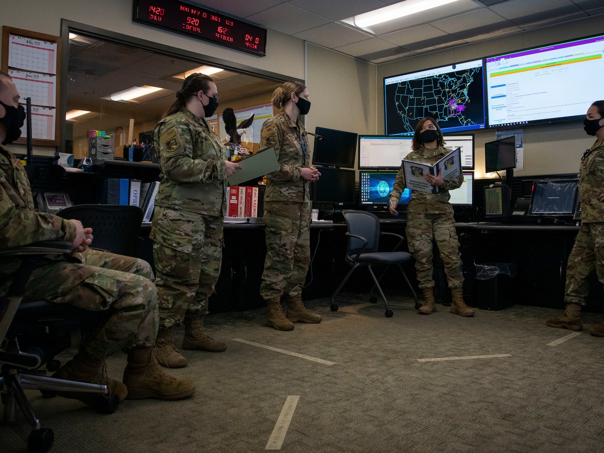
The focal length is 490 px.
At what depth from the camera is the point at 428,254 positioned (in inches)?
152

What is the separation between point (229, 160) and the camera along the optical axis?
12.2 feet

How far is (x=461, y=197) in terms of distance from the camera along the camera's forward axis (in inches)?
182

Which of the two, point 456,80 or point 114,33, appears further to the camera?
point 456,80

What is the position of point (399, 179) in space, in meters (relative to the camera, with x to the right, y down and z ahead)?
(0.82, -0.39, 4.16)

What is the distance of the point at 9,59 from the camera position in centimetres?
319

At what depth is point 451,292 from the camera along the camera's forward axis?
13.7 ft

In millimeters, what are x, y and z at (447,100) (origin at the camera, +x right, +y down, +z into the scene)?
(1505, -1304, 5079)

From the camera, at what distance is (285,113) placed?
3.38 meters

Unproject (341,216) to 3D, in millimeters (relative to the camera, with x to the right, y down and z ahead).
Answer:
(398, -96, 4958)

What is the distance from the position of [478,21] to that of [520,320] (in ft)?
9.09

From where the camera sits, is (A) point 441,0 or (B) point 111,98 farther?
(B) point 111,98

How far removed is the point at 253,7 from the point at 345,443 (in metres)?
3.70

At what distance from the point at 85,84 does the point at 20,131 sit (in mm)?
3209

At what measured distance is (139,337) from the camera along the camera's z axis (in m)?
1.77

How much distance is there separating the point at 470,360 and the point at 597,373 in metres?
0.56

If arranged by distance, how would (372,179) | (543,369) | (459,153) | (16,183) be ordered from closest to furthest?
1. (16,183)
2. (543,369)
3. (459,153)
4. (372,179)

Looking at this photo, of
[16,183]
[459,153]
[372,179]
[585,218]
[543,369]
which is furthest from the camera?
[372,179]

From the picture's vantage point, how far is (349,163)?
4929mm

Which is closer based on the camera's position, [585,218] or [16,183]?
[16,183]

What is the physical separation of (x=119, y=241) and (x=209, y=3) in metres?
2.59

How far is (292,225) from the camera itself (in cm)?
327

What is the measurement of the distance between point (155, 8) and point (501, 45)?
3.27 metres
